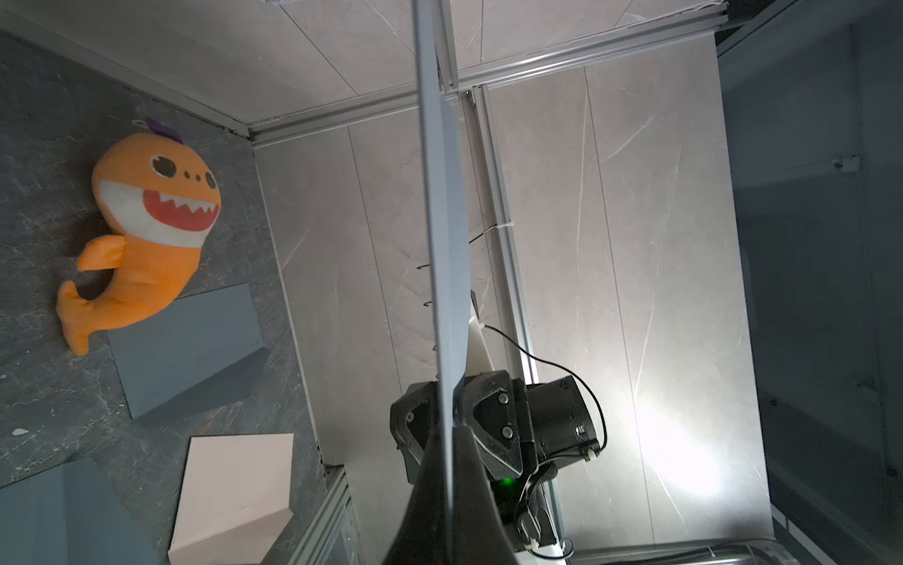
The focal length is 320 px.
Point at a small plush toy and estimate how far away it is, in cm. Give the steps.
Location: (152, 181)
Endpoints: (101, 329), (178, 135)
Size in the image = √((178 - 101)² + (329 - 135)²) = 209 px
True size ≈ 21.6 cm
Depth = focal length · true size / size in the image = 320 · 21.6 / 209 = 33.1 cm
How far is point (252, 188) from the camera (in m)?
0.618
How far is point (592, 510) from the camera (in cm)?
70.8
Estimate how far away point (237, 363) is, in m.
0.502
